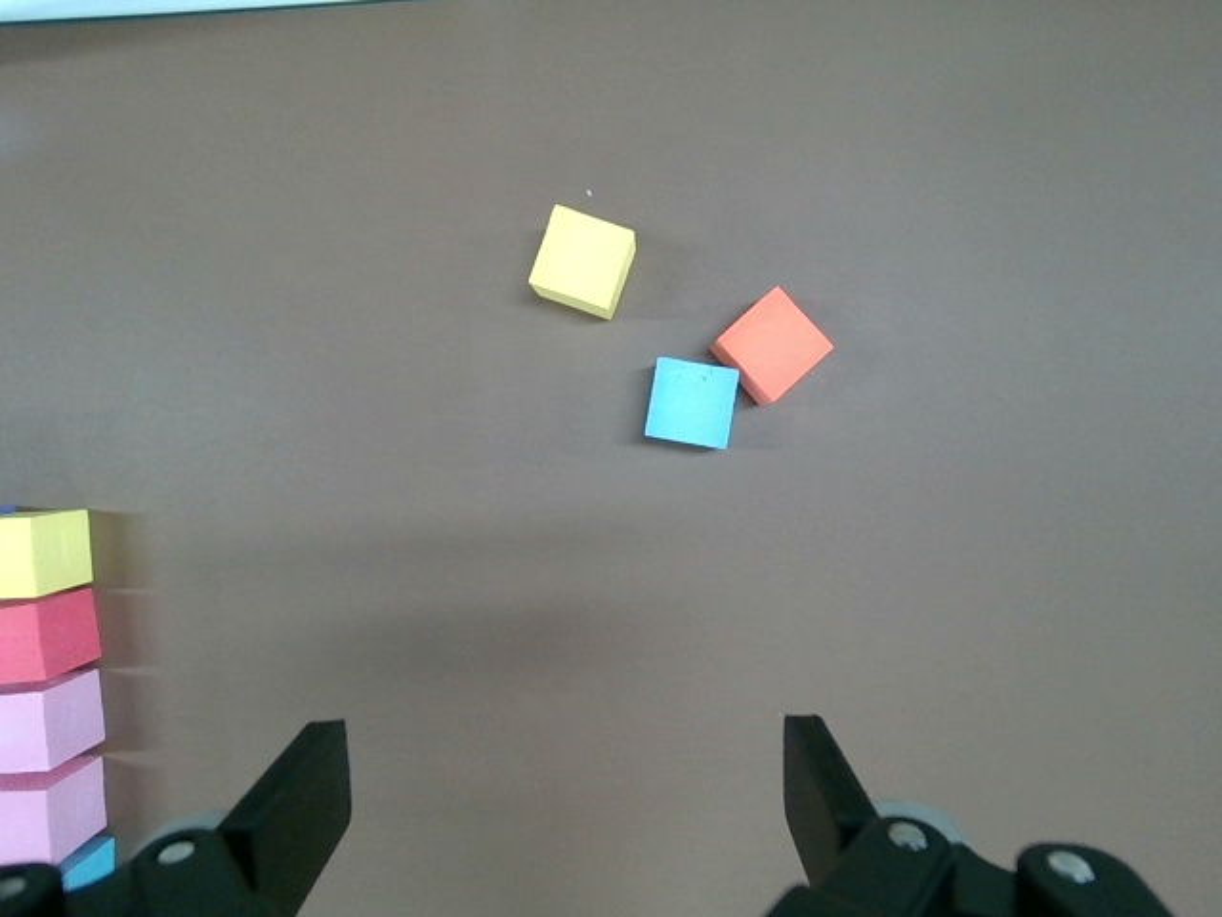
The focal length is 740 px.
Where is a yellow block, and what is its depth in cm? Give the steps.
Pixel: (44, 545)
Edges: (43, 513), (47, 593)
Size in the image = sqrt((47 - 43)^2 + (593 - 513)^2) = 80 px
Real size: about 6.3 cm
Depth = focal length * real size / size in the image = 740 * 6.3 / 80 = 58.3 cm
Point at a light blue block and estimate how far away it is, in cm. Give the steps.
Pixel: (694, 392)
Edges: (652, 396), (731, 409)
Size in the image = sqrt((731 - 652)^2 + (409 - 396)^2) = 80 px
Real size: about 5.8 cm
Depth = focal length * real size / size in the image = 740 * 5.8 / 80 = 53.6 cm
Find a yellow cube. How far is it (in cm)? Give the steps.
Pixel: (583, 262)
Edges: (568, 304), (598, 217)
Size in the image = sqrt((598 - 568)^2 + (304 - 217)^2) = 92 px
Real size: about 6.6 cm
Depth = focal length * real size / size in the image = 740 * 6.6 / 92 = 53.1 cm
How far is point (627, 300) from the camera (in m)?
0.598
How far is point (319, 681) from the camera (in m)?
0.621
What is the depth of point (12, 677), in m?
0.566
